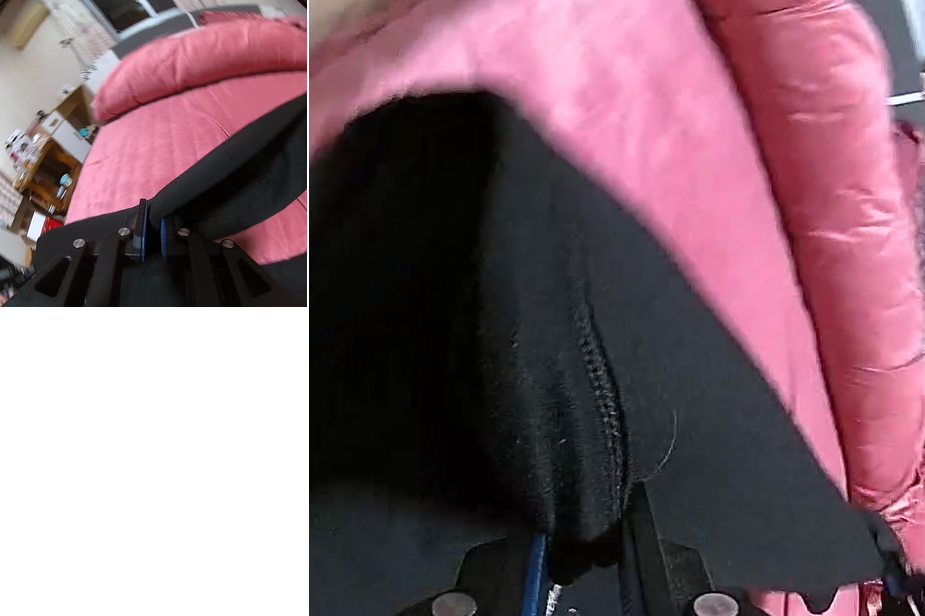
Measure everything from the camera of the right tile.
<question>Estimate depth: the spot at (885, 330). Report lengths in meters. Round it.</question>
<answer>Its depth is about 0.85 m.</answer>
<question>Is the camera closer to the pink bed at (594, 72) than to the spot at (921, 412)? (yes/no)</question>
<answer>Yes</answer>
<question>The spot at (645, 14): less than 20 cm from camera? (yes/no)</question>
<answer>No</answer>
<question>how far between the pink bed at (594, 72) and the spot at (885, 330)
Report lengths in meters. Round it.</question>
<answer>Roughly 0.69 m.</answer>
